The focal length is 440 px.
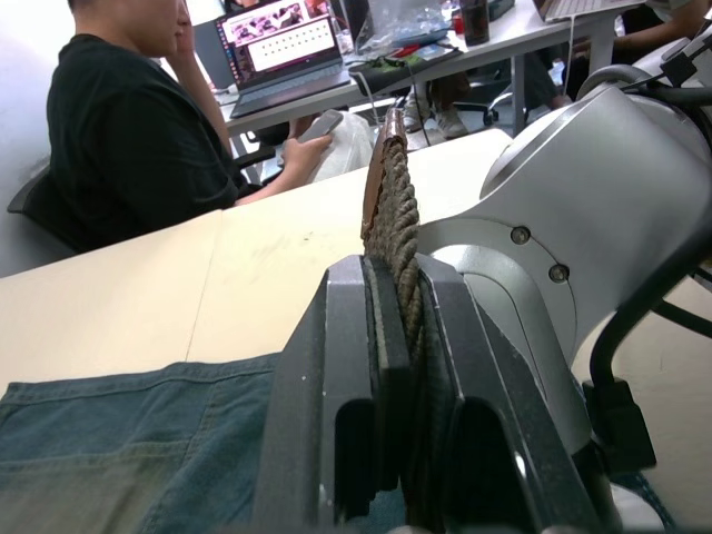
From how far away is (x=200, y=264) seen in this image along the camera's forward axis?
566 mm

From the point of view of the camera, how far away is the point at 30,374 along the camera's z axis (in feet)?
1.507

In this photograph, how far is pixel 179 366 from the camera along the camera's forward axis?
39.5 centimetres

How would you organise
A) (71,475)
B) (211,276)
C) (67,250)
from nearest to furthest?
(71,475) → (211,276) → (67,250)

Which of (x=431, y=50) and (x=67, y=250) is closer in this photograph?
(x=67, y=250)

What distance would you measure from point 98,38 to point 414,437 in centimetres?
96.9

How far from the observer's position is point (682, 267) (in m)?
0.122

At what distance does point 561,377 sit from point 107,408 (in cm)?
38.7

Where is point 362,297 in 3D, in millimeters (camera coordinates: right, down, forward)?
(2, 6, 71)

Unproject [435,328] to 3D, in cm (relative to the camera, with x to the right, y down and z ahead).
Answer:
(1.3, 1.0, 6.7)

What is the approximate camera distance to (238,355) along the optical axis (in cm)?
40.7

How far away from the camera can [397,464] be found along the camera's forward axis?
0.216ft

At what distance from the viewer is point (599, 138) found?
0.439ft

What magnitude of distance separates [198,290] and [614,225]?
46.5 centimetres

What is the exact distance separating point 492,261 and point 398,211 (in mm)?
54

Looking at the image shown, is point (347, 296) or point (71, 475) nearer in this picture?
point (347, 296)

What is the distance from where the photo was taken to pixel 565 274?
0.135m

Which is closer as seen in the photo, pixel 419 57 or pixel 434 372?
pixel 434 372

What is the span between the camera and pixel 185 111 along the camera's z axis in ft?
2.629

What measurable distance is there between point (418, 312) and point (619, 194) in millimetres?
98

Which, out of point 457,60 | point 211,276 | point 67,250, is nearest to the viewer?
point 211,276

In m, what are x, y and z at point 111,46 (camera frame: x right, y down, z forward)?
(-0.427, -0.386, 0.777)
